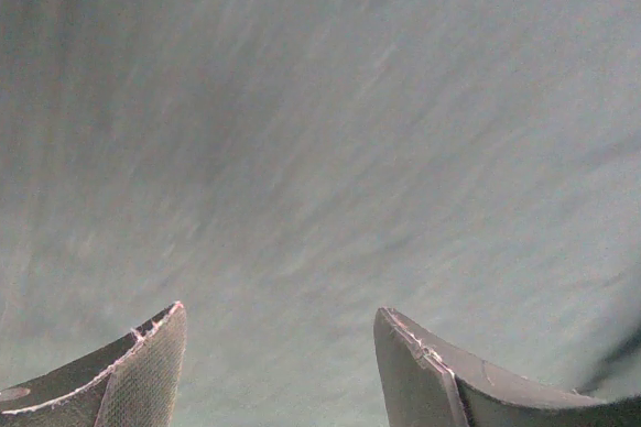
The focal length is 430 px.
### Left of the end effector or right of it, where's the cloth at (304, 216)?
Right

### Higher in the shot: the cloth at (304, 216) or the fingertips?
The cloth at (304, 216)

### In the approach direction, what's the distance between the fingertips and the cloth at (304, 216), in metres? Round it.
0.08 metres

